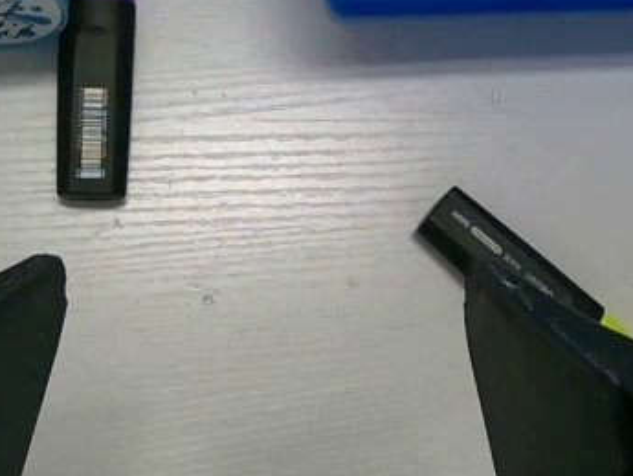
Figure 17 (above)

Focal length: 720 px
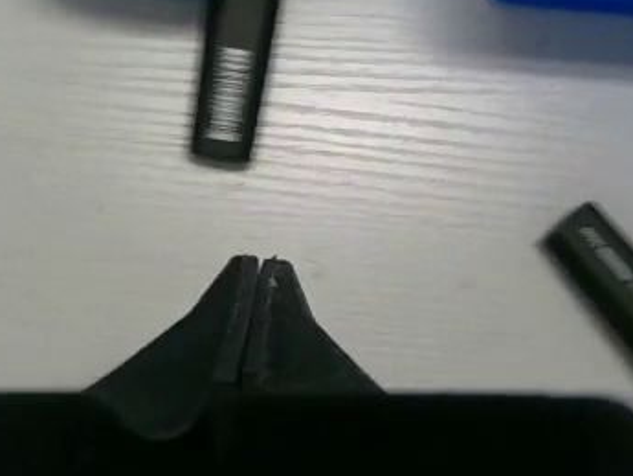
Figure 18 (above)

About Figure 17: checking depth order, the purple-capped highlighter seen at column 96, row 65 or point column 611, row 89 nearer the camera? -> The purple-capped highlighter seen at column 96, row 65.
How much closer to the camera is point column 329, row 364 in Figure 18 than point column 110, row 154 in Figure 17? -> 0.158 m.
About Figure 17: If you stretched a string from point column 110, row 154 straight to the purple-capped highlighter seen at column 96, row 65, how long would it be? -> About 0.033 m.
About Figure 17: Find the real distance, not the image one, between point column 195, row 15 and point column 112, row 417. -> About 0.153 m.
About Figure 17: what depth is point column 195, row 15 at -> About 0.276 m.
